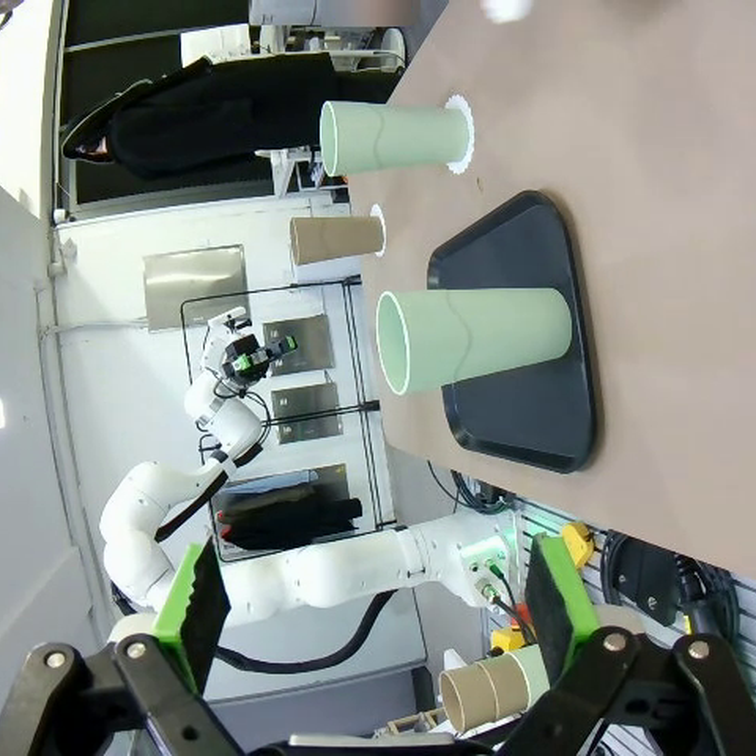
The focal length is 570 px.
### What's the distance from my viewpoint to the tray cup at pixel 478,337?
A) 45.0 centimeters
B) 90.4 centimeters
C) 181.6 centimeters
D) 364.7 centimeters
A

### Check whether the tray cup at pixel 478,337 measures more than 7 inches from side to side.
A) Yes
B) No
B

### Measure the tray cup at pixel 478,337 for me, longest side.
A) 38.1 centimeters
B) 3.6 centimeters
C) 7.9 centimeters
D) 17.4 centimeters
D

